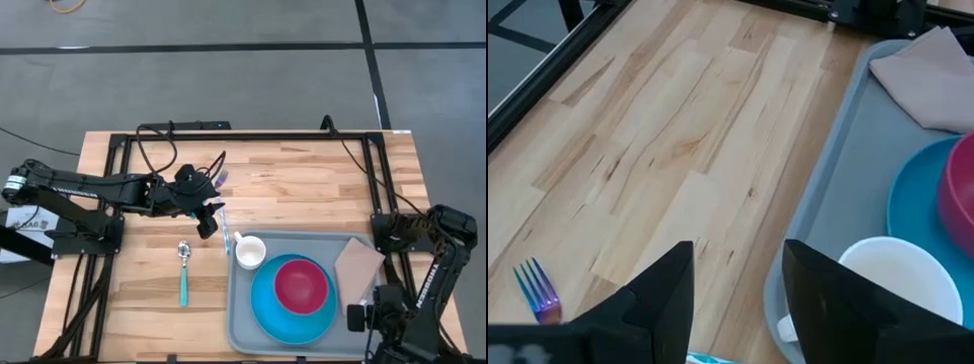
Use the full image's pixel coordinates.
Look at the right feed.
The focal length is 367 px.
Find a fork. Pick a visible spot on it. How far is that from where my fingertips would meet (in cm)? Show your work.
Where the fingertips would meet: pixel (742, 257), depth: about 11.0 cm
Fork: pixel (539, 292), depth: about 34.1 cm
Forward = object depth - fingertip depth = 34.1 - 11.0 = 23.1 cm
Right of the fingertips: about -16.9 cm
Down from the fingertips: about 7.3 cm
Straight-line distance = sqrt(forward^2 + right^2 + down^2) = sqrt(23.1^2 + (-16.9)^2 + 7.3^2) = 29.5 cm
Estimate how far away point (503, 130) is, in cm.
43.9
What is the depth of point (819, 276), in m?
0.080
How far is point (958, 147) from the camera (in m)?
0.315
